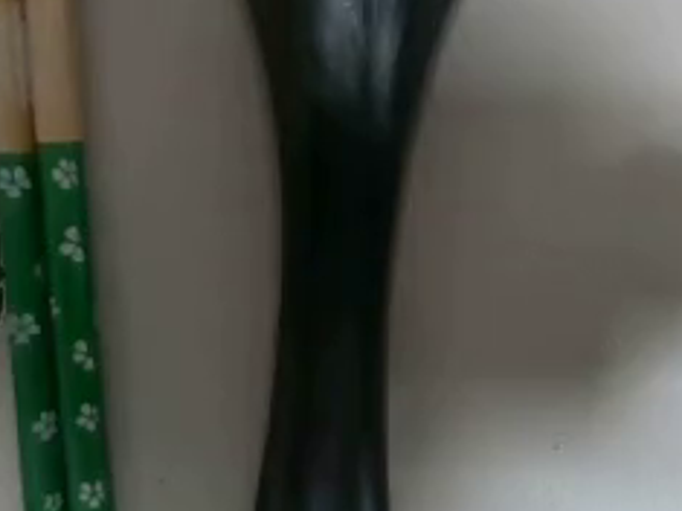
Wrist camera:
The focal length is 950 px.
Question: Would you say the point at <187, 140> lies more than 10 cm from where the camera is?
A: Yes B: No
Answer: A

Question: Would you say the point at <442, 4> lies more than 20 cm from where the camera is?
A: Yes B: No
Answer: B

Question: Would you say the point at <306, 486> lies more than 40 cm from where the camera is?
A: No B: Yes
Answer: A

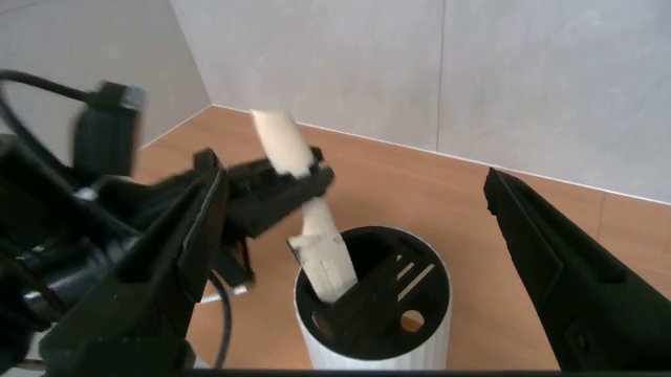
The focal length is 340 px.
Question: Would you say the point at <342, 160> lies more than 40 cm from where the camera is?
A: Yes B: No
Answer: A

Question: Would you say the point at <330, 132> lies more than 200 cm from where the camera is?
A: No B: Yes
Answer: A

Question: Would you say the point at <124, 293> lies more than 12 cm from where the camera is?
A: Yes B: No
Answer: B

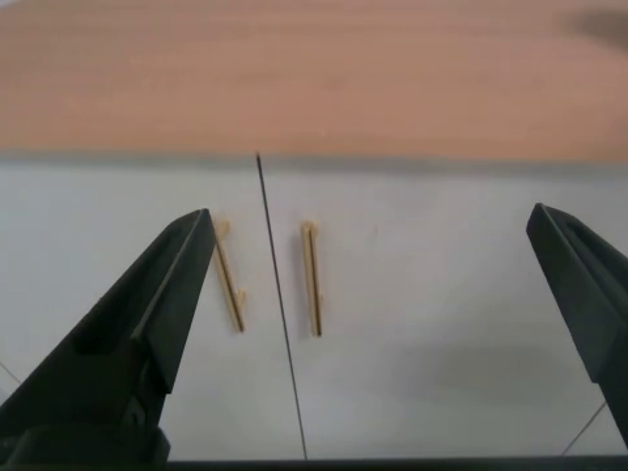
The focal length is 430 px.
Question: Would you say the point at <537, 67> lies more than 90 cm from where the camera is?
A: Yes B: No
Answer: B

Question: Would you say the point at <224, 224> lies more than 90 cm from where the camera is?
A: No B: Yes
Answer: A

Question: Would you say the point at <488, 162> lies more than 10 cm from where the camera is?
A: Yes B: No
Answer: A

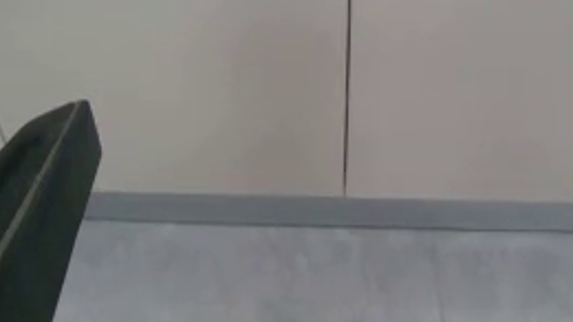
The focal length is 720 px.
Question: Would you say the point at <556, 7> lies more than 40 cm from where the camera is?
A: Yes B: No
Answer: A

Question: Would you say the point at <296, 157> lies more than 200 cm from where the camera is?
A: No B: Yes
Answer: A

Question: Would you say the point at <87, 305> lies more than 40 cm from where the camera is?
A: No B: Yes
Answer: B

